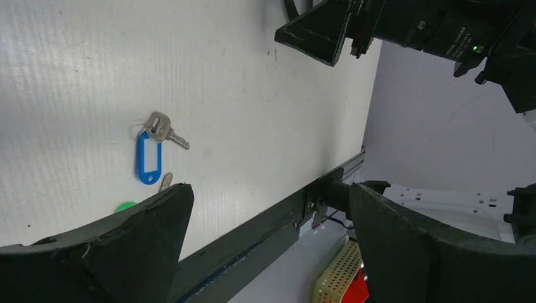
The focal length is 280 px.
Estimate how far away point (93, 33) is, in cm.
19.4
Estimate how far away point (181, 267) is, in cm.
31.9
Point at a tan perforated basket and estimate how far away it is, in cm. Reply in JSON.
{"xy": [335, 279], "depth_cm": 77.9}
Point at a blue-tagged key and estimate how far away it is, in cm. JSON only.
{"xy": [150, 148], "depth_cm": 24.9}
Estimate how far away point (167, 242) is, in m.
0.116
